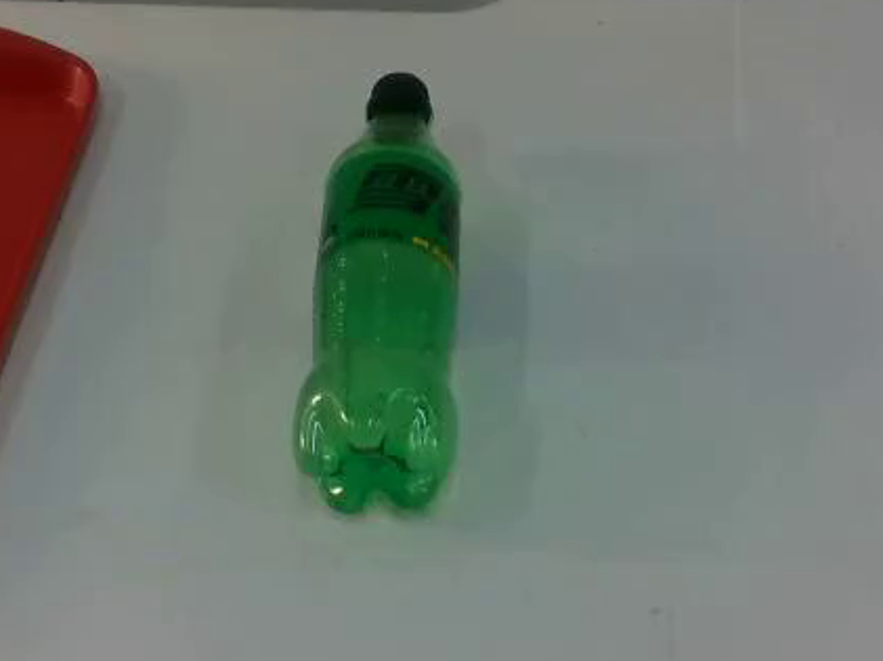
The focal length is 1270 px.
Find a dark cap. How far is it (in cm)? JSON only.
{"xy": [399, 93], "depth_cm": 59.2}
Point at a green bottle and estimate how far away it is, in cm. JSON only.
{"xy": [376, 418], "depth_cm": 45.5}
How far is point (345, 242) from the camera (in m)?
0.505
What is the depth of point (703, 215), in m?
0.592
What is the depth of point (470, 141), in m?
0.639
